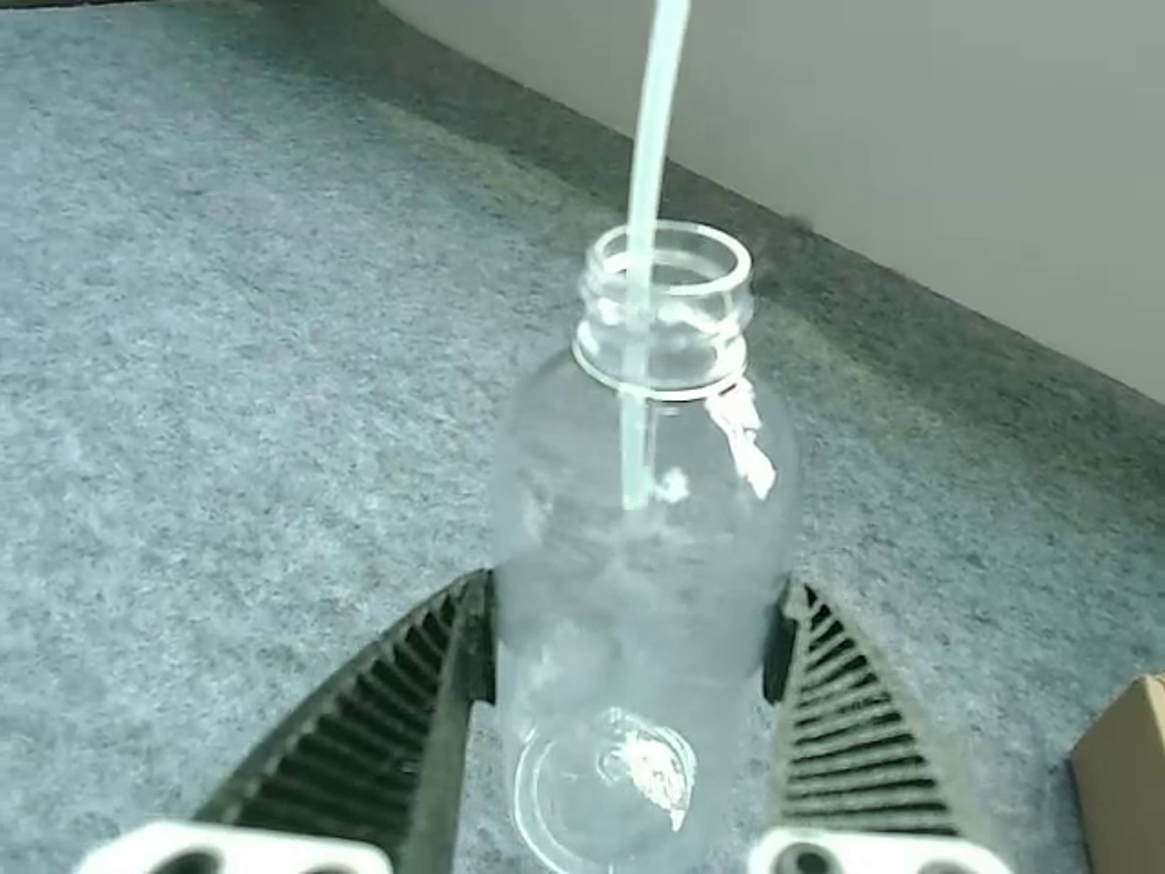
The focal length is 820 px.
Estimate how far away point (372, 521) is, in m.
0.263
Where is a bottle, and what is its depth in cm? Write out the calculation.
Location: (632, 610)
Edge pixels: (496, 548), (792, 548)
Apparent span = 792 - 496 = 296 px
True span ≈ 4.1 cm
Depth = focal length · true span / apparent span = 820 · 4.1 / 296 = 11.4 cm
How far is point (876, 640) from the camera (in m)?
0.263
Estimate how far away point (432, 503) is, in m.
0.273
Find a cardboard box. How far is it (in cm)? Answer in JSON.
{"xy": [1118, 756], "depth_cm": 21.7}
